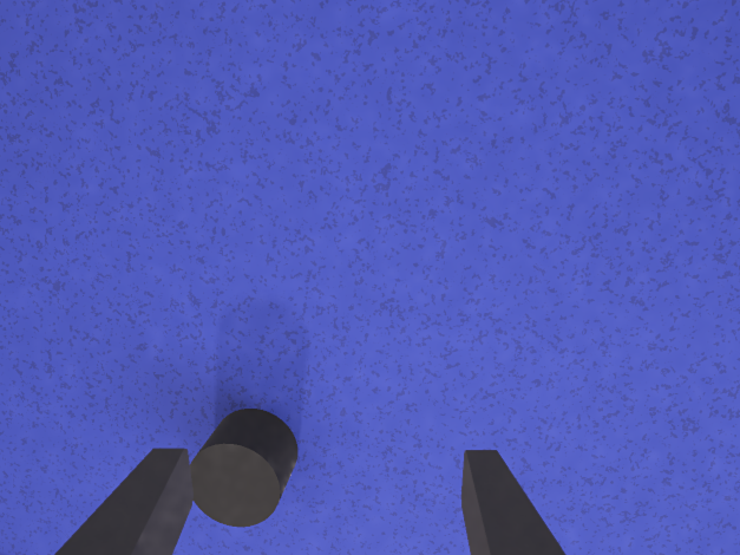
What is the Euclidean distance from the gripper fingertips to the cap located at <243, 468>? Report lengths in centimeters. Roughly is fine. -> 6 centimeters
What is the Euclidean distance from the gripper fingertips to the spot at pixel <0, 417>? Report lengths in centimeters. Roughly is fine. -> 15 centimeters
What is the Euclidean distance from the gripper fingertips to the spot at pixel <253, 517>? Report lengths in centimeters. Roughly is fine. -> 7 centimeters
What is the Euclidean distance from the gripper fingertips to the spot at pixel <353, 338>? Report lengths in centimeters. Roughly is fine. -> 6 centimeters
